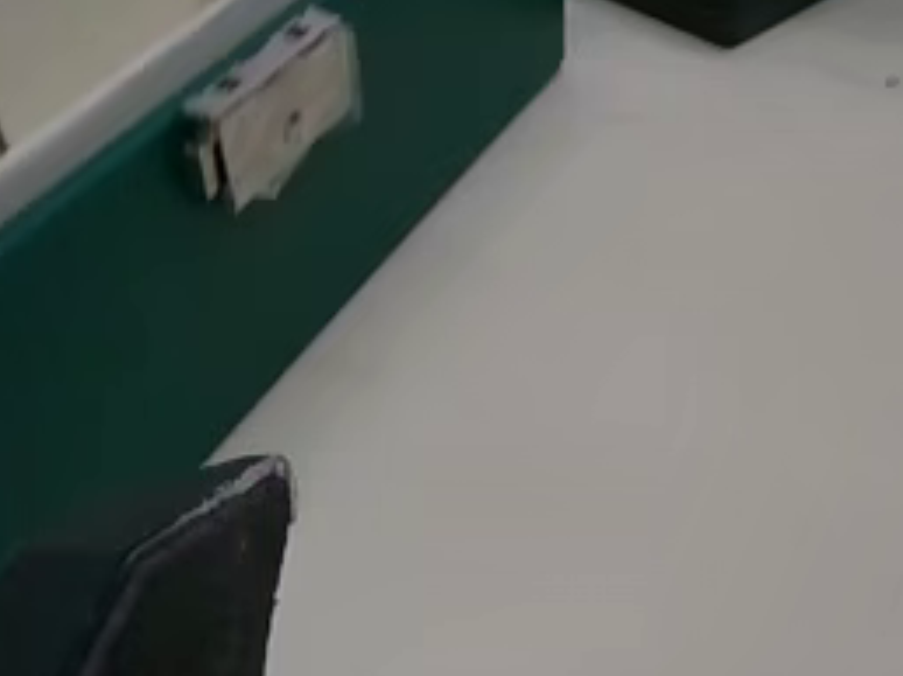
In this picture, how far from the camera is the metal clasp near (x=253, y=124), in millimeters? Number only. 194
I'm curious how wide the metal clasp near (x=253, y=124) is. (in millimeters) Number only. 16
